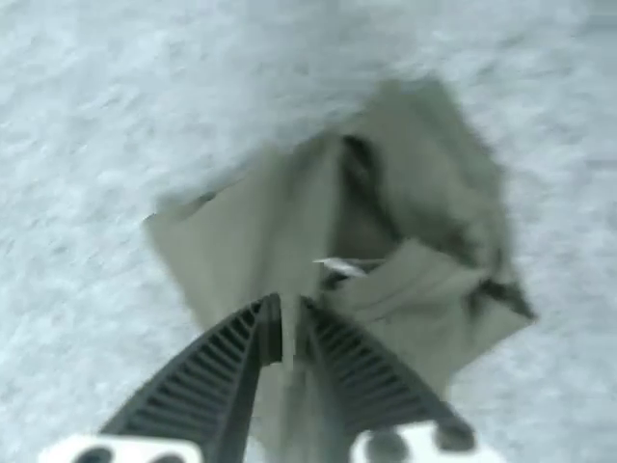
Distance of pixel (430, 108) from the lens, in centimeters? Maybe 21.4cm.
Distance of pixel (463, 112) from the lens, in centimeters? Maybe 21.6cm.
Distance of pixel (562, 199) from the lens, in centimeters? Maybe 21.8cm.
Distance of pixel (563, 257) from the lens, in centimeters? Maybe 22.1cm.
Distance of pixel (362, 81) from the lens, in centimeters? Maybe 21.6cm.
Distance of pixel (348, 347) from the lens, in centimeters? Maybe 10.5cm.
